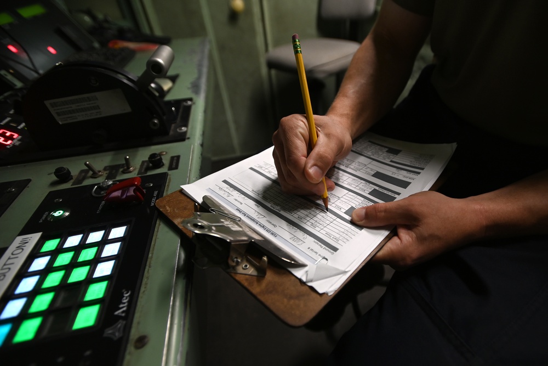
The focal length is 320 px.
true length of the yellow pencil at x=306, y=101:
20.9 centimeters
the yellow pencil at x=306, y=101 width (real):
0.8 centimeters
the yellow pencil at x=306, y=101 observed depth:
38.0 centimeters
